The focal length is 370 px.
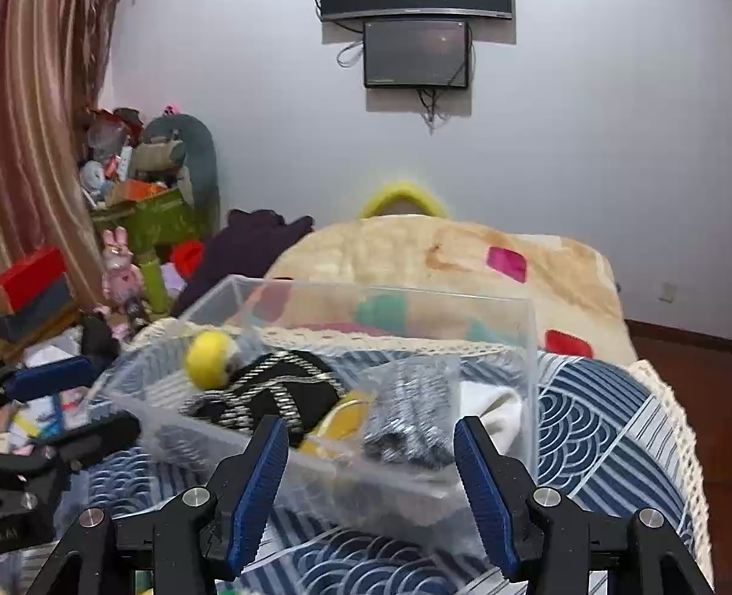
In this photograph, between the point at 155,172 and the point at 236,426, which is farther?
the point at 155,172

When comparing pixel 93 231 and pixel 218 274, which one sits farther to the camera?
pixel 93 231

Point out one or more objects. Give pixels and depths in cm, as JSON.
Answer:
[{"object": "ball", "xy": [210, 357], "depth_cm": 25.3}]

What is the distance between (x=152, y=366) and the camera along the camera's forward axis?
9.30 inches

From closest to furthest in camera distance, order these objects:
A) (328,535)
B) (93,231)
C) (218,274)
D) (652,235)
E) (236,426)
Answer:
(328,535) < (236,426) < (218,274) < (652,235) < (93,231)

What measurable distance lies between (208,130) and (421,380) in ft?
6.022

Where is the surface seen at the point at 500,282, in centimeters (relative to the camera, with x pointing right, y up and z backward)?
(24.0, 3.0, -64.0)

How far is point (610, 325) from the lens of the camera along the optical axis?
1.926 ft

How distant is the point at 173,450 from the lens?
214 mm

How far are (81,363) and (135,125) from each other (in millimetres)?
1948

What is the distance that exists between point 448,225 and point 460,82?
0.761 metres

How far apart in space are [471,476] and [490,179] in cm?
148.2

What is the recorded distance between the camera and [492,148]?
1334 mm

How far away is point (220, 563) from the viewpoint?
56mm

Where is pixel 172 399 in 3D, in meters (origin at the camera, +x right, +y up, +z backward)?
(-0.149, -0.076, -0.252)

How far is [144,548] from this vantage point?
0.056 meters

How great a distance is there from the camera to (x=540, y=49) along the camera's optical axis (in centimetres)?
107.8

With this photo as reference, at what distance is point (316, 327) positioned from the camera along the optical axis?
0.325 metres
